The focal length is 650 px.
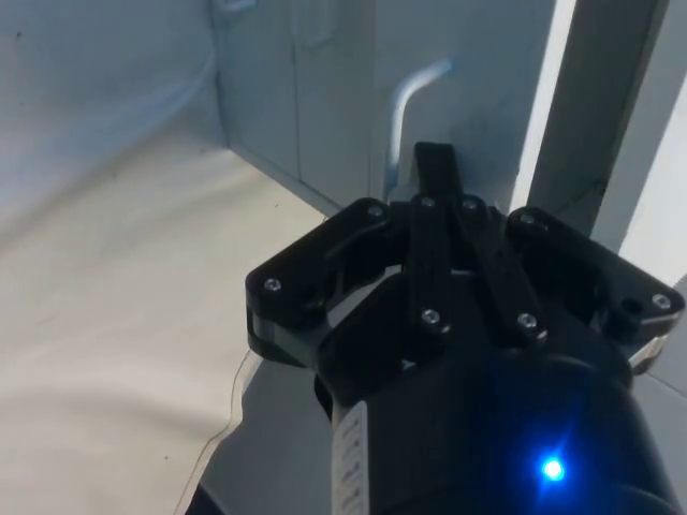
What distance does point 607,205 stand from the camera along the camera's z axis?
11.57 inches

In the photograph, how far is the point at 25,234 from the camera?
47.4 centimetres

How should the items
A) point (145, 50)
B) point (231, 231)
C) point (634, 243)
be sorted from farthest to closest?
1. point (231, 231)
2. point (145, 50)
3. point (634, 243)

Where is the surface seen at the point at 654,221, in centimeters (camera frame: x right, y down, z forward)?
(14.5, -2.2, 31.0)

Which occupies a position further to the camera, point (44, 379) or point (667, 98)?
point (44, 379)

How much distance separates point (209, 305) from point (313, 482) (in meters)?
0.86

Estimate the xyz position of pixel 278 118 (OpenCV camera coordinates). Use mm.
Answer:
(-49, -110, 480)

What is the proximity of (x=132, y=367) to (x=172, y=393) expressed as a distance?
0.230ft

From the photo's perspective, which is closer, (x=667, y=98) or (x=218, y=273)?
(x=667, y=98)

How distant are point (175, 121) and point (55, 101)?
0.09 meters

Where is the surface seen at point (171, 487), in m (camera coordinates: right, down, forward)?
(-0.202, 0.254, 0.762)

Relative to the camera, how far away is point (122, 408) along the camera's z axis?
63.6cm

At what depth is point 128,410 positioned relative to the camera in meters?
0.64

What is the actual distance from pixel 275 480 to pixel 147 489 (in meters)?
0.78

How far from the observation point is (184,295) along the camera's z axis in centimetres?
61.5

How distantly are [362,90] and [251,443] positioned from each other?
1.25 metres

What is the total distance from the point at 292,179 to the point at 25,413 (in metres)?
0.30

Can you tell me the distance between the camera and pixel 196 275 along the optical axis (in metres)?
0.61

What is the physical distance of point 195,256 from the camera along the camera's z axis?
23.68 inches

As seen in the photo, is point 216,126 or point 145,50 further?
point 216,126

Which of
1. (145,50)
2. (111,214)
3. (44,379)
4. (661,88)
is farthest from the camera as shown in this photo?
(44,379)

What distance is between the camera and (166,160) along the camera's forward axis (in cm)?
52.5

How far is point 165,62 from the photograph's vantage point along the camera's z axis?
0.48m
